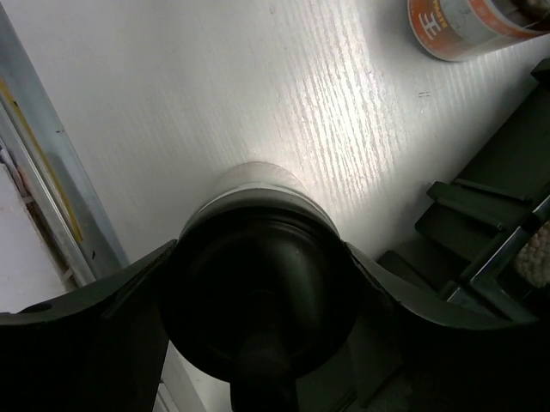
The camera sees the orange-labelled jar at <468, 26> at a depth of 0.15m.
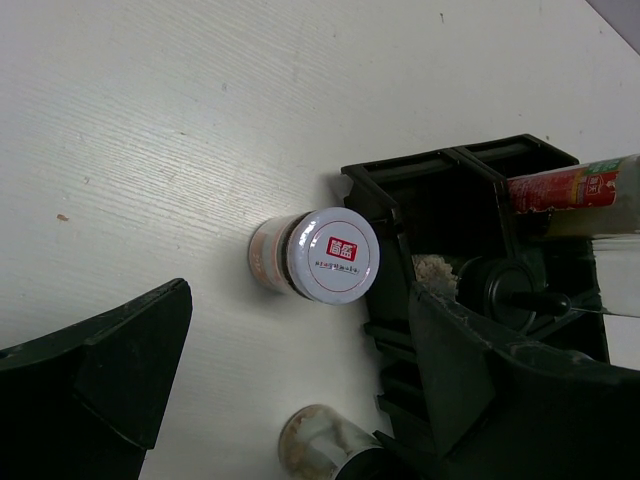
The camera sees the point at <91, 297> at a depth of 0.27m.
